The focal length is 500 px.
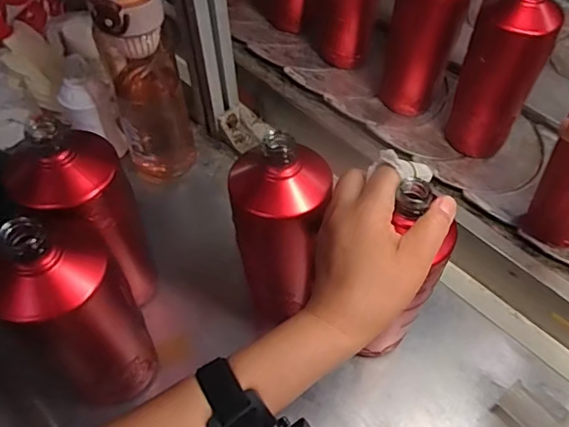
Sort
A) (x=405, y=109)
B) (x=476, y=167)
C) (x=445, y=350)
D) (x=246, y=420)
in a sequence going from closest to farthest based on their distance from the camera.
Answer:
(x=246, y=420) < (x=445, y=350) < (x=476, y=167) < (x=405, y=109)

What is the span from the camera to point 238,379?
1.032 ft

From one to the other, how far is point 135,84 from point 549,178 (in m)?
0.45

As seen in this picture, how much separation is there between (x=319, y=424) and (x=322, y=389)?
0.112 ft

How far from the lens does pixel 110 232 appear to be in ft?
1.37

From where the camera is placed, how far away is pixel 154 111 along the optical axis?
59.8cm

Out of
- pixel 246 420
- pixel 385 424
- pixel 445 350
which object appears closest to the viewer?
pixel 246 420

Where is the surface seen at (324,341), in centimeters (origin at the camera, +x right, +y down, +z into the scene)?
(2.6, 8.3, 32.0)

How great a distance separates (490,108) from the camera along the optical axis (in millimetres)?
570

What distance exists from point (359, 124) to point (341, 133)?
0.084ft

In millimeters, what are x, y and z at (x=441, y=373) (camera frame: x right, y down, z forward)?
(158, 161, 485)

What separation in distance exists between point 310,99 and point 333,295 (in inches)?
16.20

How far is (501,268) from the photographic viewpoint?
0.55 metres

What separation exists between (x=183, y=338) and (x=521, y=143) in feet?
1.59

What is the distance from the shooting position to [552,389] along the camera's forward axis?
1.544 ft

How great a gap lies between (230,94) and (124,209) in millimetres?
268

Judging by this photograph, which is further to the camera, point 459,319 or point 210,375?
point 459,319

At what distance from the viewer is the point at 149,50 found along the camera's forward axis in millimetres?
528

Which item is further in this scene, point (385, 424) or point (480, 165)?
point (480, 165)

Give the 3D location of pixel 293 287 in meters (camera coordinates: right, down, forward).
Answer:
(0.008, 0.067, 0.448)

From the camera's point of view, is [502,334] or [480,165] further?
[480,165]

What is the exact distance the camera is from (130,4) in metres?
0.48

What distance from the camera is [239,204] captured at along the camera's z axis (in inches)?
16.09
